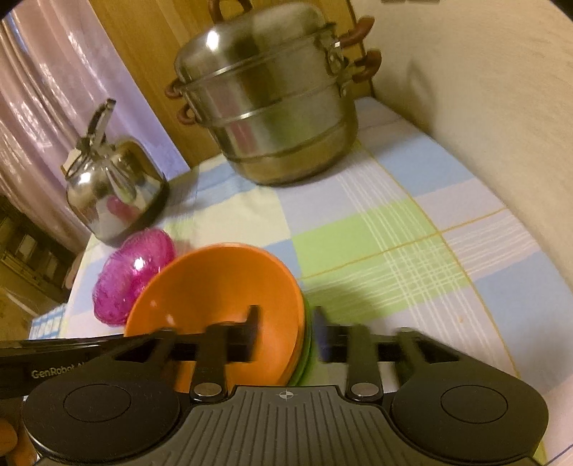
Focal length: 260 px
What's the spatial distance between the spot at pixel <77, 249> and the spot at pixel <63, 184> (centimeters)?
about 69.7 cm

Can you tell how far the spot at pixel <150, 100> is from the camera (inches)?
about 19.8 in

